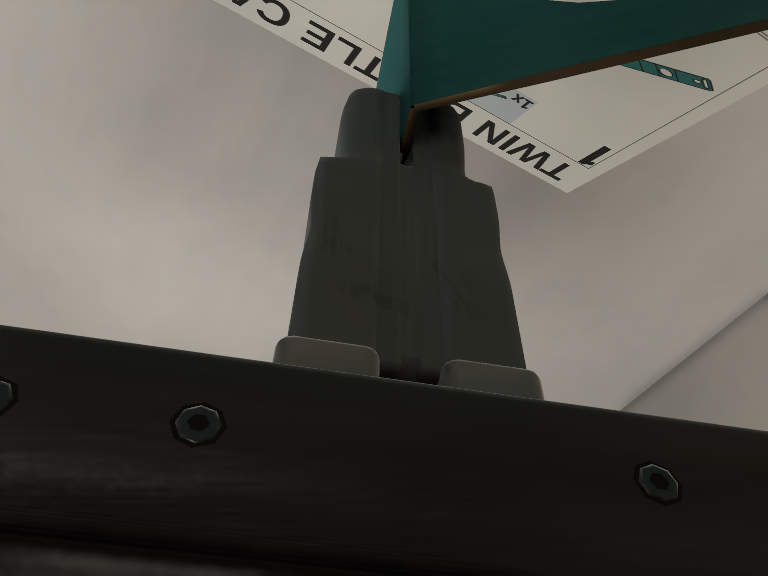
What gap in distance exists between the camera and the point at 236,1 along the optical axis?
0.372 m

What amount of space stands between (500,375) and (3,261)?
0.948 meters

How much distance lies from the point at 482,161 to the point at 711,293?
1.215 feet

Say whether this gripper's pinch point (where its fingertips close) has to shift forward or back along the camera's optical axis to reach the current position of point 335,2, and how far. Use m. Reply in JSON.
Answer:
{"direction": "forward", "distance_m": 0.203}

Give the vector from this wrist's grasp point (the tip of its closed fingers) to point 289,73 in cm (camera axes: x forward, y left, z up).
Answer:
(56.9, 9.9, 19.2)

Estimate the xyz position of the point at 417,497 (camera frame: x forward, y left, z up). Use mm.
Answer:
(60, -3, -18)

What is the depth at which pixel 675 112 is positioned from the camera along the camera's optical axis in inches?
14.18

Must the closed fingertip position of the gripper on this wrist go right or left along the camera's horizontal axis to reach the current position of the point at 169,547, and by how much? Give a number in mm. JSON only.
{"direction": "left", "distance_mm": 19}

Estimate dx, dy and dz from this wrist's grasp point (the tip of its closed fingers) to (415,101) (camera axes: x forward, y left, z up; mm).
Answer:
(-28, -4, 4)

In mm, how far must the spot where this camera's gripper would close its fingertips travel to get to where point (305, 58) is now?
600

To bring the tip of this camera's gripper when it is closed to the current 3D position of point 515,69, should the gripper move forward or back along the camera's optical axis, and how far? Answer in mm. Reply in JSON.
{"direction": "back", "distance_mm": 30}

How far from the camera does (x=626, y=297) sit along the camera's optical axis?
3.001 ft

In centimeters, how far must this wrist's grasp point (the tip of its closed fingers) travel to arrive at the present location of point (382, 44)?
24.4

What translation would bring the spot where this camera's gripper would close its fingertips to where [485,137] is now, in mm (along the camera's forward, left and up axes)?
(272, -60, 62)

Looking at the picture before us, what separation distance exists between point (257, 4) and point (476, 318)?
12.87 inches

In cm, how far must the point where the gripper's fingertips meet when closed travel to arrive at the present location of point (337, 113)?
62.0

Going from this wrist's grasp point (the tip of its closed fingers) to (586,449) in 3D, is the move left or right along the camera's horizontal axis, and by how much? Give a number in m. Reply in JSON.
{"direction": "right", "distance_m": 0.018}

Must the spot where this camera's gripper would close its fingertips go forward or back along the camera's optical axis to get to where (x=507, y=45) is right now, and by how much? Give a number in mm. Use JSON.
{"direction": "back", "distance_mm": 22}

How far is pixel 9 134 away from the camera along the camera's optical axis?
770 millimetres

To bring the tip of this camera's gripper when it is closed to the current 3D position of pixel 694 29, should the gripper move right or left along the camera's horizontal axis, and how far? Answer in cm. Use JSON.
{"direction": "right", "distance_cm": 4.9}
